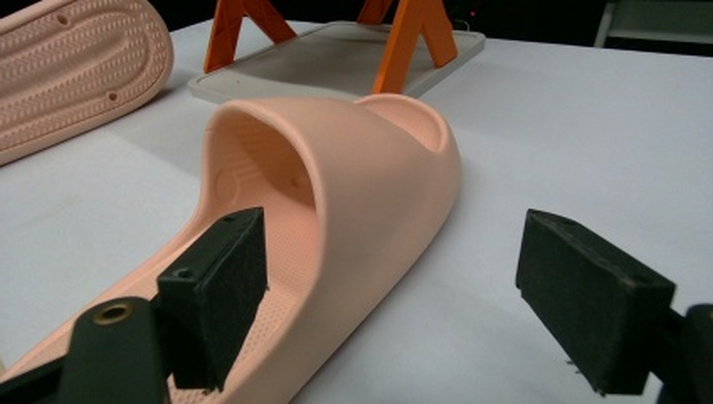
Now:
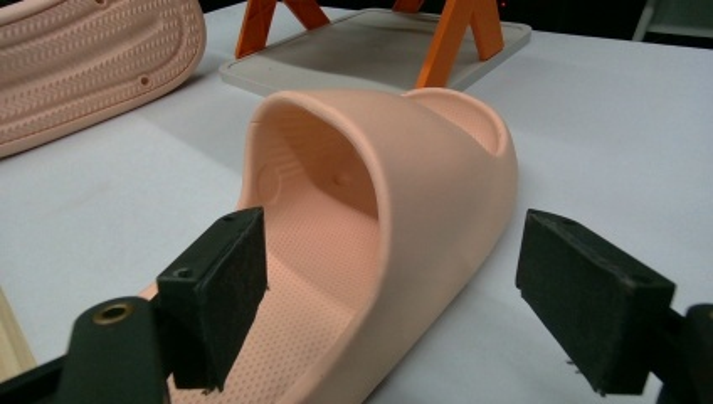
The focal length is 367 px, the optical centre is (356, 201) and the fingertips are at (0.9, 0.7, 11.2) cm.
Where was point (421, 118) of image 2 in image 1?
[363, 121]
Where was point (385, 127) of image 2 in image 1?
[325, 129]
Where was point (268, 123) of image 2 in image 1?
[222, 131]
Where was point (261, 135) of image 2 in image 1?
[216, 142]
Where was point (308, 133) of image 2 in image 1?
[265, 139]
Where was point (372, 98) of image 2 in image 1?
[318, 104]
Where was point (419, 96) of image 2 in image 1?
[370, 102]
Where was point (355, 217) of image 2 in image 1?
[311, 216]
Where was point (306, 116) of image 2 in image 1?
[256, 123]
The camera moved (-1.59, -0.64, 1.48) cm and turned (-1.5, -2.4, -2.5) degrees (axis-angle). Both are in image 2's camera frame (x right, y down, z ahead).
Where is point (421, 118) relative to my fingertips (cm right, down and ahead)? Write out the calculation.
Match in image 1: (363, 121)
Lens distortion: small
Without the rotation = (363, 121) rotated by (1.5, 2.4, 2.5) degrees = (382, 111)
Parallax in x = 382 - 421 = -39 px
Pixels from centre = 382 - 356 = 26 px
Depth = (focal length * move right - pixels from centre * move ahead) / parallax = (367 * (-1.59) - 26 * 1.48) / (-39) = (-583.53 - 38.48) / (-39) = -622.01 / (-39) = 15.9 cm
Right of the camera = (x - centre x) * depth / focal length = (421 - 356) * 15.9 / 367 = 2.8 cm
Down from the camera = (y - centre y) * depth / focal length = (118 - 201) * 15.9 / 367 = -3.6 cm
From the fingertips = (right, down, depth) - fingertips = (2.8, -3.6, 15.9) - (0.9, 0.7, 11.2) = (1.9, -4.3, 4.7) cm
Between the fingers? no
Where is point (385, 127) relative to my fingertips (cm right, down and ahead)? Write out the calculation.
Match in image 1: (325, 129)
Lens distortion: small
Without the rotation = (325, 129) rotated by (1.5, 2.4, 2.5) degrees = (344, 118)
Parallax in x = 344 - 385 = -41 px
Pixels from centre = 344 - 356 = -12 px
Depth = (focal length * move right - pixels from centre * move ahead) / parallax = (367 * (-1.59) - (-12) * 1.48) / (-41) = (-583.53 - (-17.76)) / (-41) = -565.77 / (-41) = 13.8 cm
Right of the camera = (x - centre x) * depth / focal length = (385 - 356) * 13.8 / 367 = 1.1 cm
Down from the camera = (y - centre y) * depth / focal length = (127 - 201) * 13.8 / 367 = -2.8 cm
From the fingertips = (right, down, depth) - fingertips = (1.1, -2.8, 13.8) - (0.9, 0.7, 11.2) = (0.2, -3.5, 2.6) cm
Between the fingers? no
